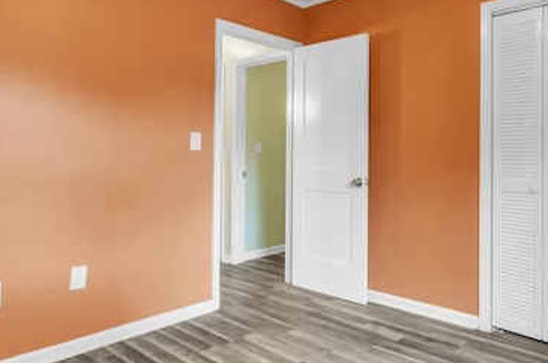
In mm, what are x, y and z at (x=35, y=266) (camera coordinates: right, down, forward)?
(-1243, 435, 2505)

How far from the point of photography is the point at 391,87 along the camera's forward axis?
3.10 metres

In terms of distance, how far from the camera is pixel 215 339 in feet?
9.16

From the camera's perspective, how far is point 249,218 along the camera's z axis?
183 inches

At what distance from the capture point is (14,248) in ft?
8.01

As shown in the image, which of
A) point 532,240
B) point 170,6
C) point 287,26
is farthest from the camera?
point 287,26

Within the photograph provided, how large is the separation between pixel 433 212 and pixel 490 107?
83cm

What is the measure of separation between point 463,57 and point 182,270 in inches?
95.4

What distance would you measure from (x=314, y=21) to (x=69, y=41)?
79.8 inches

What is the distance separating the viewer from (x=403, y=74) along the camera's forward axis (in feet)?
9.89

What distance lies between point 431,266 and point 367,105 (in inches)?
50.2

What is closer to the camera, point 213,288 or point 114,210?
point 114,210

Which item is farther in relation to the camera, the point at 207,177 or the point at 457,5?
the point at 207,177

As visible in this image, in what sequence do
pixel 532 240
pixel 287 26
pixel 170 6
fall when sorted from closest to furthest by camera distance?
pixel 532 240 < pixel 170 6 < pixel 287 26

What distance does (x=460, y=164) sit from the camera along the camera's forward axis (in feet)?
8.94

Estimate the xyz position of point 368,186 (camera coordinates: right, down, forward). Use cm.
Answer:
(76, 4, 327)

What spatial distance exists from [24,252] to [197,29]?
174 centimetres

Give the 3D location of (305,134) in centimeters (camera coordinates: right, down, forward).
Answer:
(29, -42, 361)

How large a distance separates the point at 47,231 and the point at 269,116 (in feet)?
8.85

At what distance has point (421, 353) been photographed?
246cm

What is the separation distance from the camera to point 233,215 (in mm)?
4475

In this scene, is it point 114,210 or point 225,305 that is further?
point 225,305

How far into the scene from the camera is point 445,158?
2.80 m
